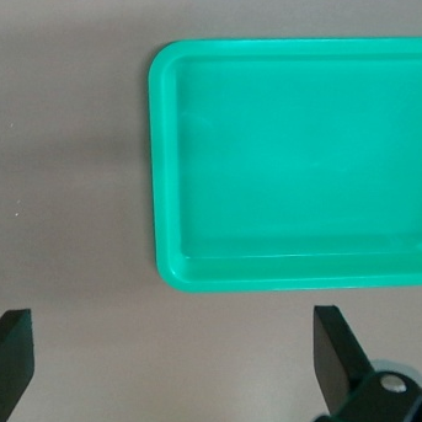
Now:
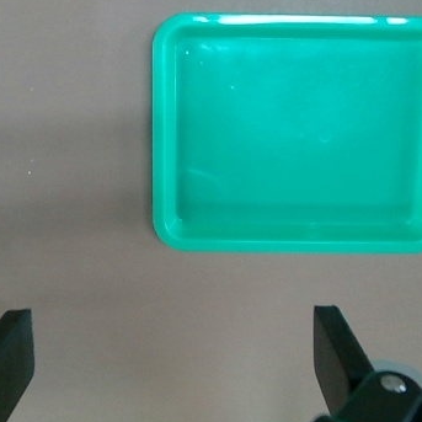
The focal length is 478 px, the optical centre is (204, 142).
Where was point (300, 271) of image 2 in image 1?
[314, 301]
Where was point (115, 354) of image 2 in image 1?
[121, 388]
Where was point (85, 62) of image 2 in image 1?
[71, 93]
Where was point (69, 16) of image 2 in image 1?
[48, 42]
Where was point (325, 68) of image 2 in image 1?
[343, 91]
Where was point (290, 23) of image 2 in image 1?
[306, 46]
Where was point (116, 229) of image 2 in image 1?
[116, 268]
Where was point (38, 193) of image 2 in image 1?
[28, 235]
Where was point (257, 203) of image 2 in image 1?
[268, 236]
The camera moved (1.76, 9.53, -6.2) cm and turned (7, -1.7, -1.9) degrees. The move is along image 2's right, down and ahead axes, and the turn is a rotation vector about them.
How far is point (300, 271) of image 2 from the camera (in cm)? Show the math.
Match in image 1: (314, 301)
Lens distortion: small
With the camera's turn undone = (314, 301) rotated by (-7, 1.7, 1.9) degrees = (328, 375)
Shift in y = 375 − 271 = 104 px
Pixels from centre = 375 − 142 = 233 px
Depth = (focal length × move down − pixels from centre × move ahead) / shift = (478 × 9.53 − 233 × (-6.2)) / 104 = (4555.34 − (-1444.6)) / 104 = 5999.94 / 104 = 57.7 cm
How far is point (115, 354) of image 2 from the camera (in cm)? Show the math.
Match in image 1: (121, 388)
Lens distortion: small
With the camera's turn undone = (121, 388) rotated by (-7, 1.7, 1.9) degrees = (120, 463)
Shift in y = 463 − 354 = 109 px
Pixels from centre = 463 − 142 = 321 px
Depth = (focal length × move down − pixels from centre × move ahead) / shift = (478 × 9.53 − 321 × (-6.2)) / 109 = (4555.34 − (-1990.2)) / 109 = 6545.54 / 109 = 60.1 cm
